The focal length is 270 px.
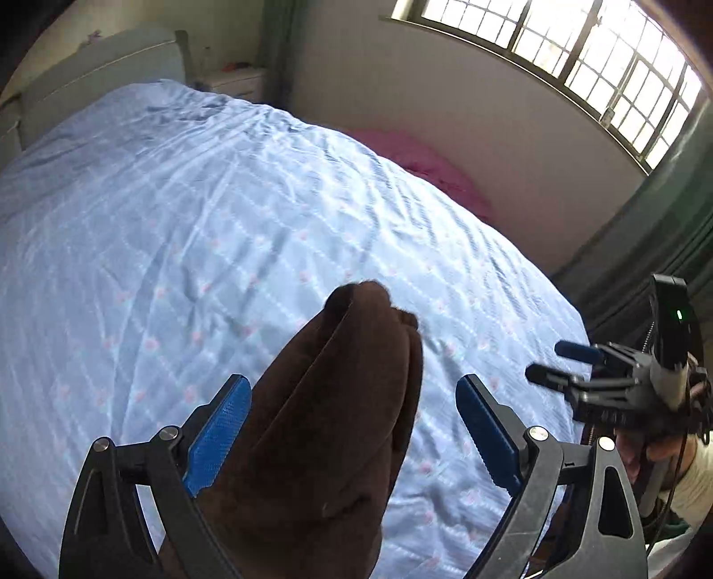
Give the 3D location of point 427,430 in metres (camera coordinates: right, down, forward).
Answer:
(0.083, 0.140, 0.268)

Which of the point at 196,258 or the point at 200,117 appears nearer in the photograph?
the point at 196,258

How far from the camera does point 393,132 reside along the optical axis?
1.24m

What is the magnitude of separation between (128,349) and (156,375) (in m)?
0.05

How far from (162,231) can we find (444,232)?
0.46 m

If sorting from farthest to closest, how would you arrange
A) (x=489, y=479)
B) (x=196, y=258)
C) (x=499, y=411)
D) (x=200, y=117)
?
(x=200, y=117), (x=196, y=258), (x=489, y=479), (x=499, y=411)

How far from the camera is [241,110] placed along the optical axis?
60.4 centimetres

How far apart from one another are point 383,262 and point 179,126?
0.68 m

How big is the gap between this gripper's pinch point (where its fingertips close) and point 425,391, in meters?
0.19

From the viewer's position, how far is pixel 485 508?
0.761 feet

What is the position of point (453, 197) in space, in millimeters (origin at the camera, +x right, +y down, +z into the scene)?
(463, -480, 1112)

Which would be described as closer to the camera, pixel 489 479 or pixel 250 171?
pixel 489 479

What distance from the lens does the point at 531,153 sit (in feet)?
2.94

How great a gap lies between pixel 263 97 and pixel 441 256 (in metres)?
1.81

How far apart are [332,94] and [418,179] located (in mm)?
1284

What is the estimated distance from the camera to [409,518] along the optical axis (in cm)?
21.8

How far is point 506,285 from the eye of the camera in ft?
1.35

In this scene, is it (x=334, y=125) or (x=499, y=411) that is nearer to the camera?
(x=499, y=411)

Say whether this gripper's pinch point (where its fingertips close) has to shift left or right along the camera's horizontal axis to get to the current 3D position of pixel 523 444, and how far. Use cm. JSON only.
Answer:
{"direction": "right", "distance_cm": 5.1}

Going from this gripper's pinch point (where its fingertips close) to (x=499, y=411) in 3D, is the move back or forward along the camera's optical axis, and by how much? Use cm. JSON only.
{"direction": "back", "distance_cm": 5.4}

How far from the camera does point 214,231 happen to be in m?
0.34

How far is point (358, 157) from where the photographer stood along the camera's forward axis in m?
0.53

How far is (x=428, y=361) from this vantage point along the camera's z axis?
12.29 inches

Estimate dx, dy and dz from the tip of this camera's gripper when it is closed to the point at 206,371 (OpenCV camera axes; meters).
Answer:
(-0.152, 0.037, 0.120)

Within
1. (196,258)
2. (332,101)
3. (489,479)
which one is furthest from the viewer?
(332,101)

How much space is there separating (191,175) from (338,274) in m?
0.35

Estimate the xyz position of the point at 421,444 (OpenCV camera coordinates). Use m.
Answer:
(0.075, 0.153, 0.259)
